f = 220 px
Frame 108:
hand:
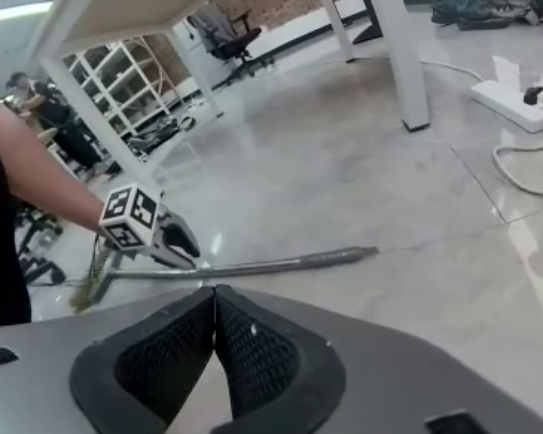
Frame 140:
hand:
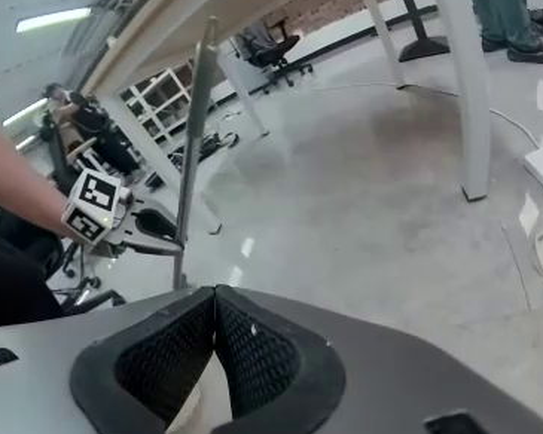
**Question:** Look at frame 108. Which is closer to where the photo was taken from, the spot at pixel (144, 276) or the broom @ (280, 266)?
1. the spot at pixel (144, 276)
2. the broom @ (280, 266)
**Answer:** 2.

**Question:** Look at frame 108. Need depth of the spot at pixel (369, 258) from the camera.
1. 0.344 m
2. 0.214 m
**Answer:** 1.

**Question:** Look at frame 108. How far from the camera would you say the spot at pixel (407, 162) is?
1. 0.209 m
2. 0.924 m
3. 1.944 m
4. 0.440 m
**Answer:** 4.

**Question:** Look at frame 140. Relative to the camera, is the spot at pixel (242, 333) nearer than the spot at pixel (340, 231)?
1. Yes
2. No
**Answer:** 1.

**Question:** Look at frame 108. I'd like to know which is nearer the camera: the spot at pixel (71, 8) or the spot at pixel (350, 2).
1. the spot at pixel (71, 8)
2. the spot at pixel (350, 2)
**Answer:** 1.

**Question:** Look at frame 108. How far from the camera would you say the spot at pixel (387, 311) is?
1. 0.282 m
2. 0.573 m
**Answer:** 1.

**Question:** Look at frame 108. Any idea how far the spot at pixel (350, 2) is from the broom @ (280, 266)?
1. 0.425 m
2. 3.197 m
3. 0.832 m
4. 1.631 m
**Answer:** 2.

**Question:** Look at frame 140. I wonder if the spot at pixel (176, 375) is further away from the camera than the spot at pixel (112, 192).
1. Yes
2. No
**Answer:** 2.

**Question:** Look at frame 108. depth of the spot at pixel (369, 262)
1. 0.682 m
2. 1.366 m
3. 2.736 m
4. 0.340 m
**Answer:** 4.

